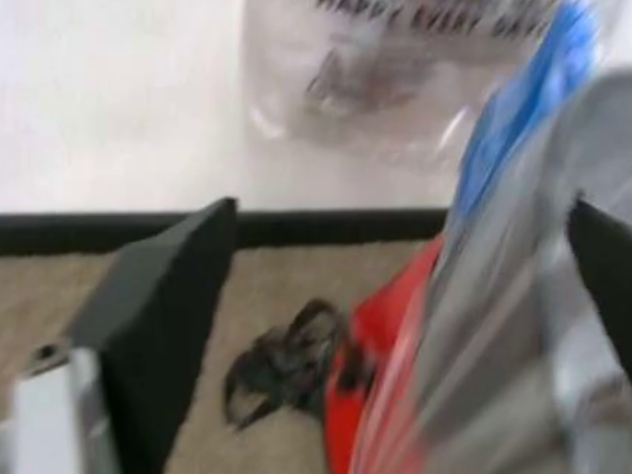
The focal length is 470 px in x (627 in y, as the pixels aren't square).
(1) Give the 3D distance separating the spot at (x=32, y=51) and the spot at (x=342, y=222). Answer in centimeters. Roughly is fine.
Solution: ~37 cm
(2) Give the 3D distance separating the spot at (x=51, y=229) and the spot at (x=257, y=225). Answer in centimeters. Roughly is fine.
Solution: ~22 cm
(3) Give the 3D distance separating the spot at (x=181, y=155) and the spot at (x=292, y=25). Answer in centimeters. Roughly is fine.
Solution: ~18 cm
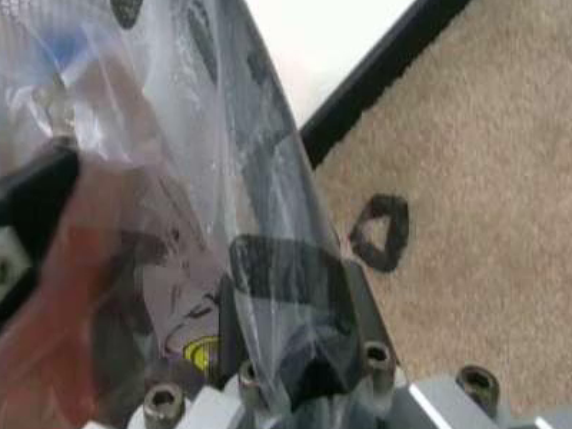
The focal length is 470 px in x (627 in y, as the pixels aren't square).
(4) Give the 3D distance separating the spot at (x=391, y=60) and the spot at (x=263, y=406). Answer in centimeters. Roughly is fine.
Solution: ~50 cm
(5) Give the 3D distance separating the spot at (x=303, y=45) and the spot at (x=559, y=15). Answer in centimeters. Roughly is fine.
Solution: ~25 cm
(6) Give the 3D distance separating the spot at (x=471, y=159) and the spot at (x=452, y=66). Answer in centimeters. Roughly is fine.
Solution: ~9 cm
